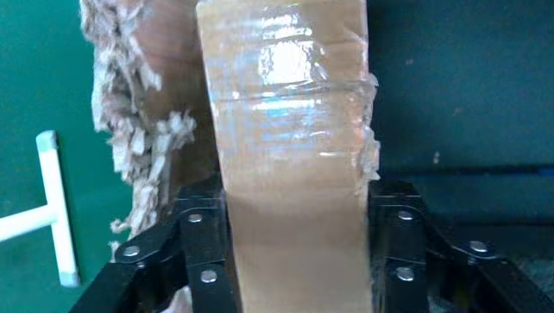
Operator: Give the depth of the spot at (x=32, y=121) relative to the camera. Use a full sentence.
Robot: From the viewpoint of this photo, the spot at (x=32, y=121) is 38.7cm away.
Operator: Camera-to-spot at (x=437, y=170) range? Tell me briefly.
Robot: The camera depth at the spot at (x=437, y=170) is 34.2cm.
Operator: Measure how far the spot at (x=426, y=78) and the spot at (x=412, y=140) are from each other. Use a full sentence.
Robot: The vector from the spot at (x=426, y=78) to the spot at (x=412, y=140) has a length of 5.6cm.
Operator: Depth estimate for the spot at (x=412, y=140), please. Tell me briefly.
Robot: Measured from the camera, the spot at (x=412, y=140) is 34.7cm away.
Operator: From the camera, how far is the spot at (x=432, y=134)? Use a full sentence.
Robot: Relative to the camera, the spot at (x=432, y=134) sits at a depth of 34.2cm.
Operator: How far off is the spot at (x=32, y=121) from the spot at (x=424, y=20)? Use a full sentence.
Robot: distance from the spot at (x=424, y=20) to the spot at (x=32, y=121) is roughly 39.7cm
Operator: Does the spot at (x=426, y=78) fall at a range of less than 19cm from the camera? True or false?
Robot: False.
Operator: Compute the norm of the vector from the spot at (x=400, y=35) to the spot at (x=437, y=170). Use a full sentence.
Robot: Taking depth into account, the spot at (x=400, y=35) and the spot at (x=437, y=170) are 12.5cm apart.
